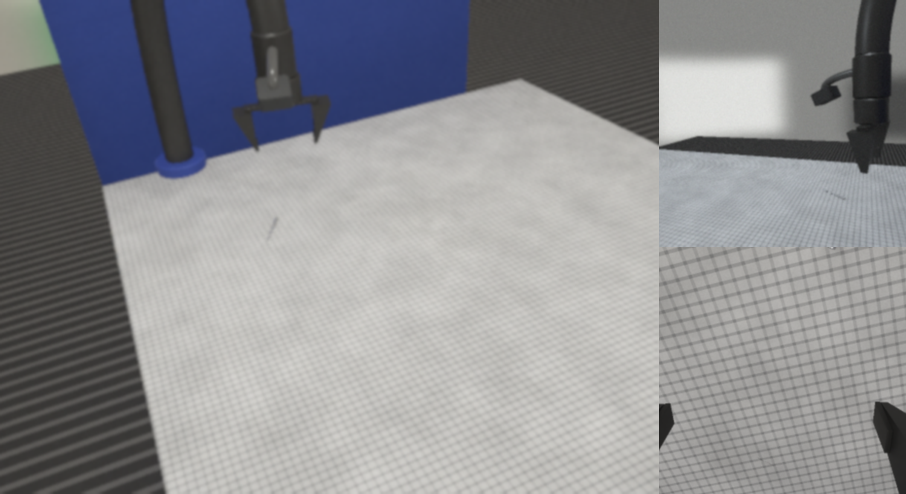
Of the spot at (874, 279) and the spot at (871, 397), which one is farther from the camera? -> The spot at (871, 397).
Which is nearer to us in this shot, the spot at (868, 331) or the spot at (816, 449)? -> The spot at (868, 331).
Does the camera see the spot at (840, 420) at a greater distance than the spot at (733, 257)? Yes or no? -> Yes.
